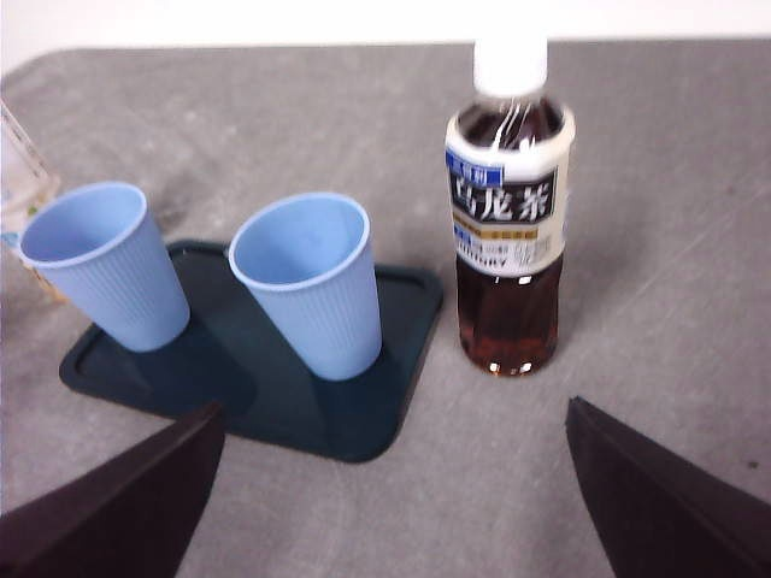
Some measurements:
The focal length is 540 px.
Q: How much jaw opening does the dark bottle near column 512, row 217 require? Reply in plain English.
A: 2.2 inches, roughly.
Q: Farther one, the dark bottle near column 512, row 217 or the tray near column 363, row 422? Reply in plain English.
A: That would be the tray.
